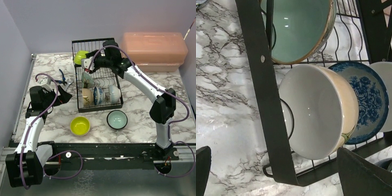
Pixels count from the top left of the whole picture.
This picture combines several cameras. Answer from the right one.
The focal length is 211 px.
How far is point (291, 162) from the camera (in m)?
0.239
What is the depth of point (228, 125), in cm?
27.4
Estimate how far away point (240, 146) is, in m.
0.280
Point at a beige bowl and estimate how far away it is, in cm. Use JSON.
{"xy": [316, 112], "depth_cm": 28.1}
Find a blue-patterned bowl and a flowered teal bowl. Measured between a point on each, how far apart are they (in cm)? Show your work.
Blue-patterned bowl: pixel (364, 101), depth ≈ 32.0 cm
Flowered teal bowl: pixel (300, 23), depth ≈ 27.8 cm
Offset across the image ≈ 14.2 cm
Depth offset = 32.0 - 27.8 = 4.2 cm
Total distance = sqrt(offset across the image^2 + depth offset^2) = sqrt(14.2^2 + 4.2^2) = 14.8 cm
